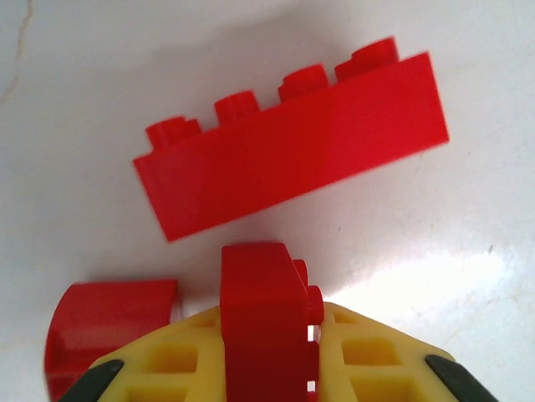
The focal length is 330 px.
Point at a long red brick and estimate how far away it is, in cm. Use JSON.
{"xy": [292, 155], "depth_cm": 7.0}
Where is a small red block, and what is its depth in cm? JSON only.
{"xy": [261, 310], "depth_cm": 7.1}
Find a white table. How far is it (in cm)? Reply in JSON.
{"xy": [75, 75], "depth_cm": 9.1}
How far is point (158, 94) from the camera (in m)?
0.09
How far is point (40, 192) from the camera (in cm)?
9.8
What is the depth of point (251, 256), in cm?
9.4
